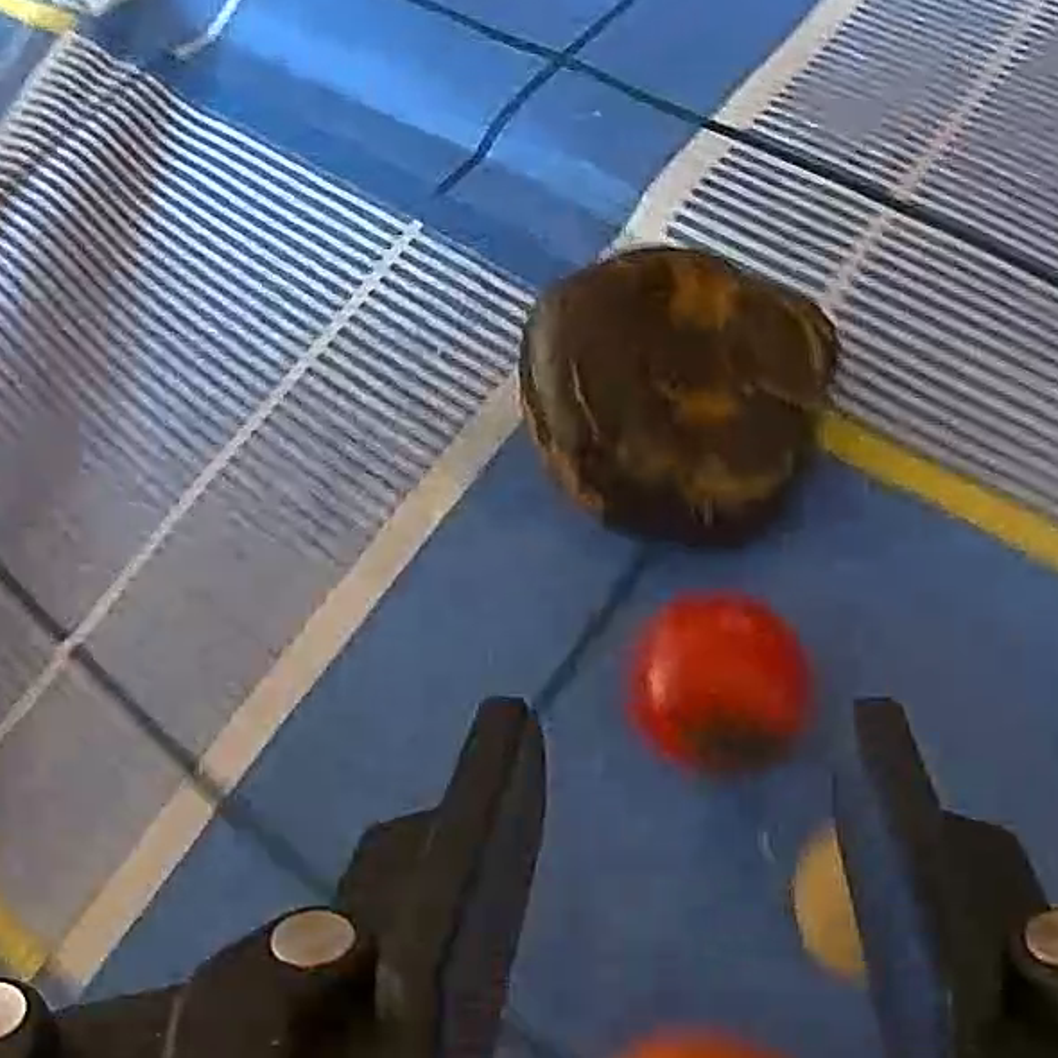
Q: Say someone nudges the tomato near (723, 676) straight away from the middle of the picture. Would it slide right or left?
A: Right
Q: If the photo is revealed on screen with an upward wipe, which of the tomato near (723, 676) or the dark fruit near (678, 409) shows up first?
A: The tomato
